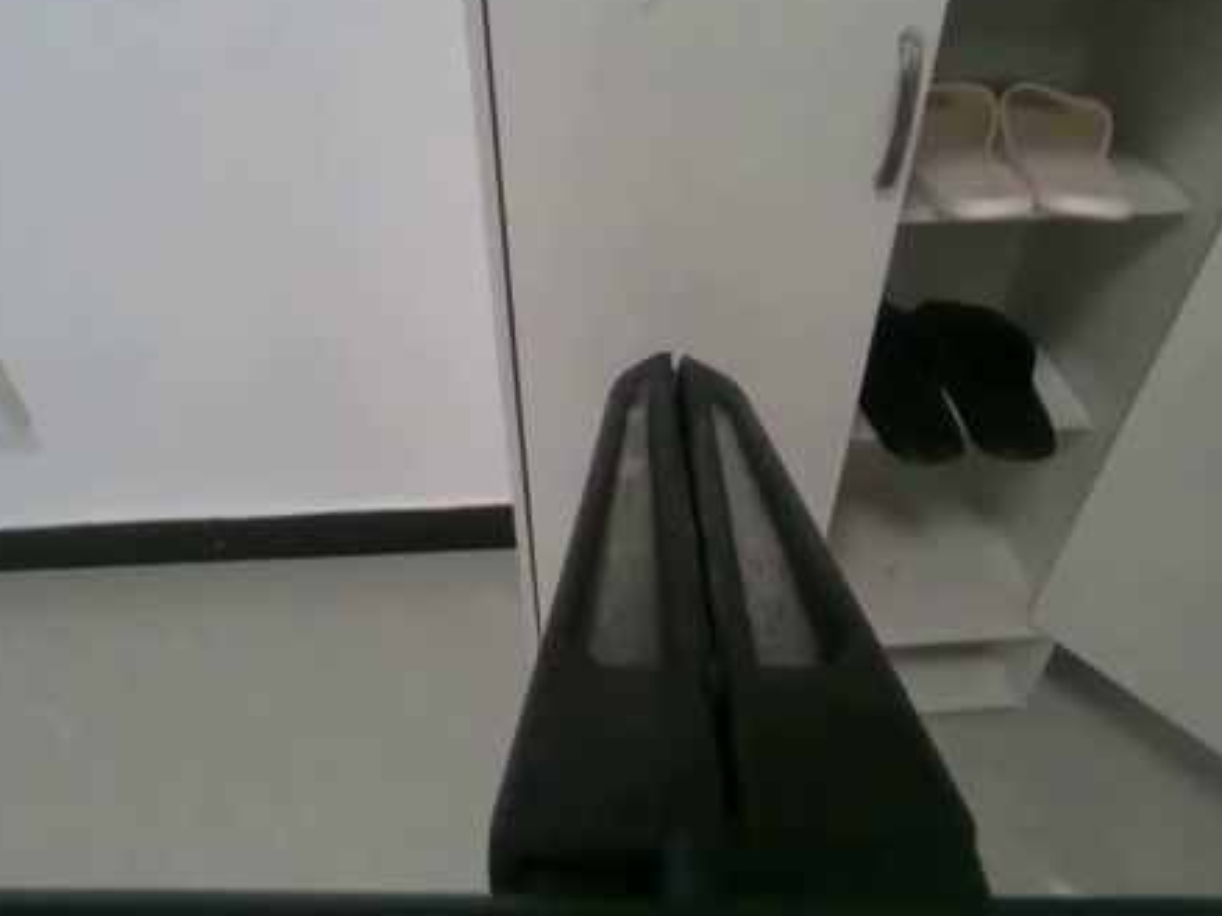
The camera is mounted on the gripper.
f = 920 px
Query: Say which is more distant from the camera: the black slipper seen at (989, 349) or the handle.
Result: The black slipper
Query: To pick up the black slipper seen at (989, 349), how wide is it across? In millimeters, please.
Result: Around 74 millimeters
